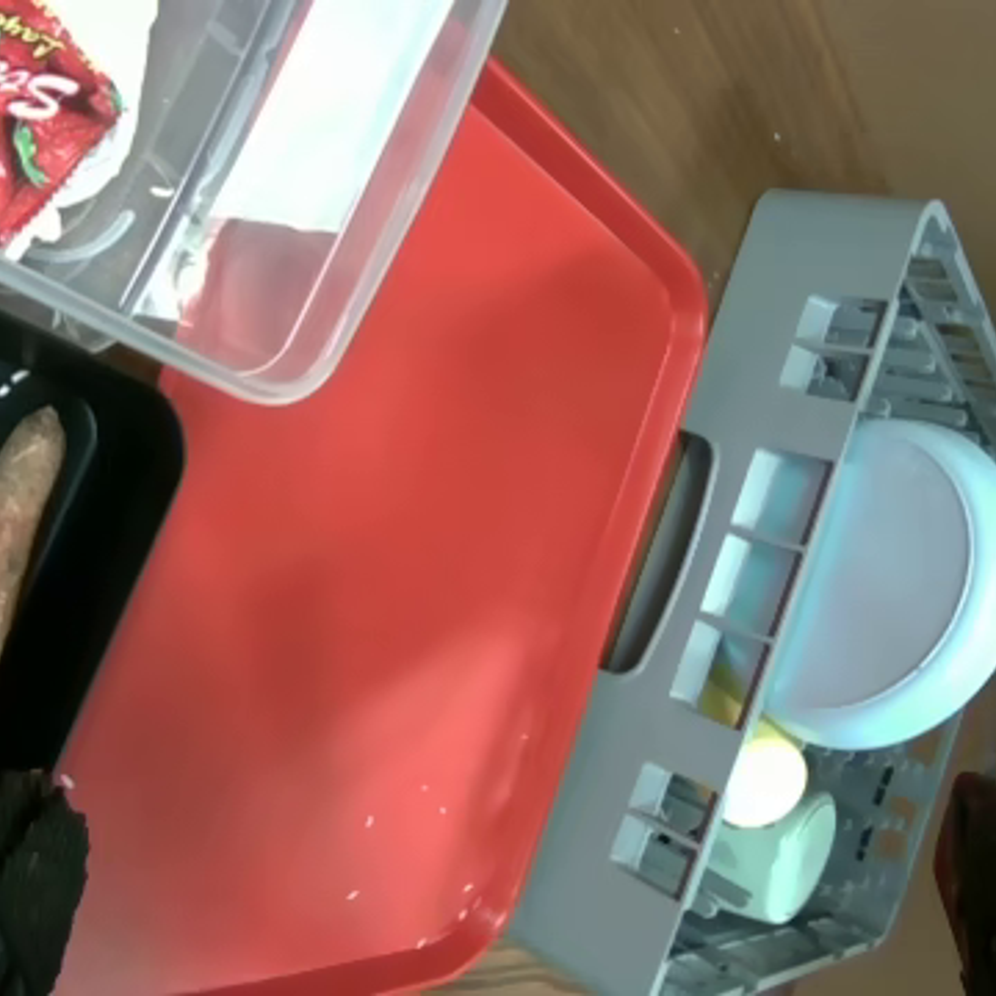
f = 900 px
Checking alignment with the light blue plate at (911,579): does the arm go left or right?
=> I'd say right.
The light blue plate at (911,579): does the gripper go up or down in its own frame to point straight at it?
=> Move down.
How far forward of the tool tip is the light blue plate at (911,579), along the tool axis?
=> About 30.0cm, forward only.
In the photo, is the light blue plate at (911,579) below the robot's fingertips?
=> No.
